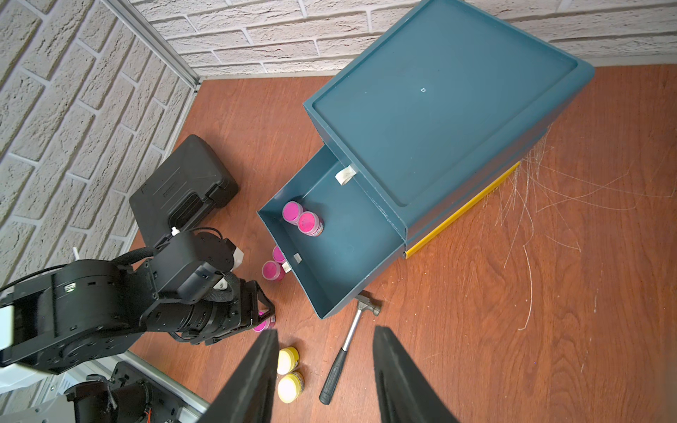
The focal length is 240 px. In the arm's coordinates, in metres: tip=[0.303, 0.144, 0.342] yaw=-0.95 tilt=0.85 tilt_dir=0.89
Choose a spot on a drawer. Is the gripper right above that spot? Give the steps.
Drawer: at (352, 234)
Where the gripper would land: (385, 311)
Error right in the picture ≈ -0.042 m
Error up in the picture ≈ 0.111 m
Picture right, in the arm's axes = (cos(yaw), sin(yaw)) = (cos(-0.95), sin(-0.95)) = (0.582, -0.813)
Picture up, in the arm's axes = (-sin(yaw), cos(yaw)) = (0.813, 0.582)
Move = error right × picture right + error up × picture up = -0.042 × (0.582, -0.813) + 0.111 × (0.813, 0.582) = (0.066, 0.099) m
New position = tip + move = (0.303, 0.144) + (0.066, 0.099) = (0.369, 0.243) m
Length of the move = √(0.066² + 0.099²) = 0.119 m
Lined up (within 0.02 m)? 0.119 ≥ 0.02, so no
